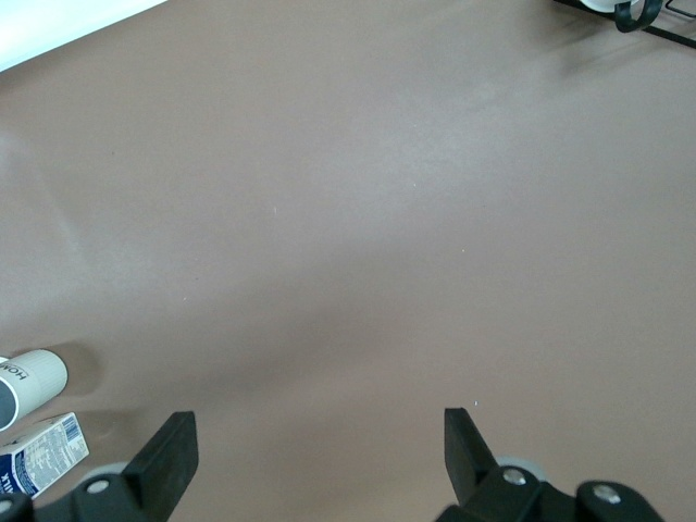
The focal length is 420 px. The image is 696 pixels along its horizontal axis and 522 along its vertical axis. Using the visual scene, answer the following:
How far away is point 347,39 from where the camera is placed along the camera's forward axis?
54.4 cm

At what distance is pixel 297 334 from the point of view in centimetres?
60.5

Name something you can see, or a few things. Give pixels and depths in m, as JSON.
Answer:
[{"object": "cup", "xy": [28, 381], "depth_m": 0.560}, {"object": "milk", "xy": [45, 452], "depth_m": 0.569}]

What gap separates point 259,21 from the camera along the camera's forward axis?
1.793ft

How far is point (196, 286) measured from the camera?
602 mm

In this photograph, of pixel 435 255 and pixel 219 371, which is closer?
pixel 435 255

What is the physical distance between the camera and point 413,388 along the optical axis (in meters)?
0.61

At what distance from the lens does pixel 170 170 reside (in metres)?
0.58

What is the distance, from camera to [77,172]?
58.8cm

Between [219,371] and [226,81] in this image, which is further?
[219,371]

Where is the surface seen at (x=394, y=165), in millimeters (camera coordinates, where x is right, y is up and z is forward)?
(58, 130, 564)

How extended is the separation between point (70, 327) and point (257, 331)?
28.4 cm

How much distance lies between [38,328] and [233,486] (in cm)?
37.8

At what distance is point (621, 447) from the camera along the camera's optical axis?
0.60 m

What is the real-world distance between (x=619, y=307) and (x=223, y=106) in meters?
0.61

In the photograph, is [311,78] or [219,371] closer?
[311,78]

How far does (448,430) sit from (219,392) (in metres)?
0.55

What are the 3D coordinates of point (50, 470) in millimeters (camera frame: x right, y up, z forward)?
(-412, -285, 573)
